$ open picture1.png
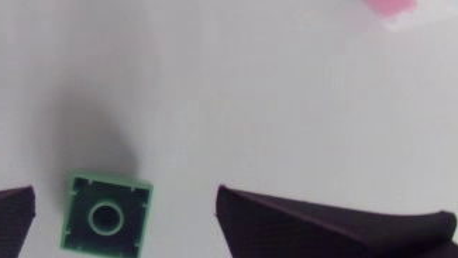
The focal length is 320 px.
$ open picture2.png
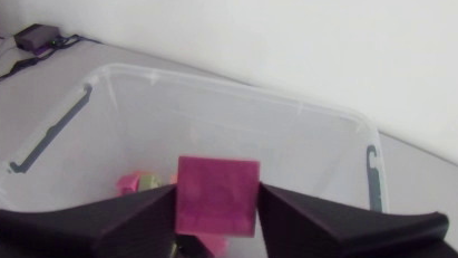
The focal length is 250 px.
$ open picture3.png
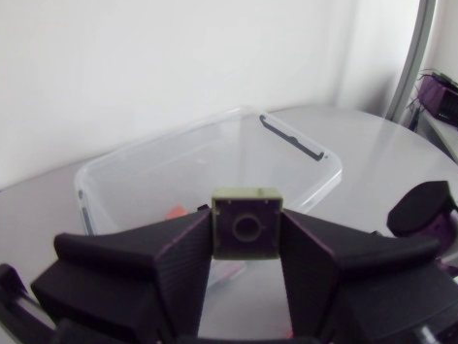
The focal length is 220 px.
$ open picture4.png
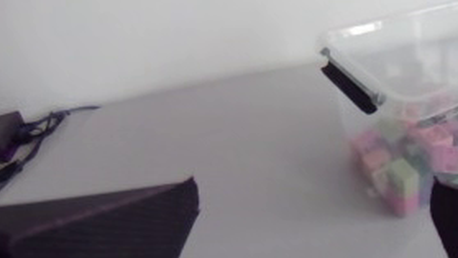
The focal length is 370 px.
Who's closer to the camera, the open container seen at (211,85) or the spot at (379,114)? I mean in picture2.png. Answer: The open container seen at (211,85) sits closer.
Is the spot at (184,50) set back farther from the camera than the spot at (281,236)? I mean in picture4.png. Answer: Yes
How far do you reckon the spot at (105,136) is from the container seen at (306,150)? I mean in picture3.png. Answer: Close to 48.2cm.
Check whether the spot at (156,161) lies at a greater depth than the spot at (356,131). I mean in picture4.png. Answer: Yes
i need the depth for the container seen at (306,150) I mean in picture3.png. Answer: 28.9cm from the camera.
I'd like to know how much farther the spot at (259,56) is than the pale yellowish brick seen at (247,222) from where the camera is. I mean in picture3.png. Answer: by 46.0cm
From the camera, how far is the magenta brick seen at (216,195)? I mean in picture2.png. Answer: The camera is 11.9cm from the magenta brick seen at (216,195).
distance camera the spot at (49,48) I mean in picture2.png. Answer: Looks like 67.2cm.
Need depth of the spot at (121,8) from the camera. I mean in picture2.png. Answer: Looks like 57.0cm.
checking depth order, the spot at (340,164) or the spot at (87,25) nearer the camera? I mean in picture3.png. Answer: The spot at (340,164), I think.
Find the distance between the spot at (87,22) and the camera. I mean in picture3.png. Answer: I'd estimate 30.7cm.
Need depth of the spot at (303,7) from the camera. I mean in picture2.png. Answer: 39.0cm, roughly.
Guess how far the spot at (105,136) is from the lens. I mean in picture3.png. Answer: The spot at (105,136) sits about 50.2cm away.
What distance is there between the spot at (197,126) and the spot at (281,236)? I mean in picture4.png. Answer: Roughly 28.9cm.
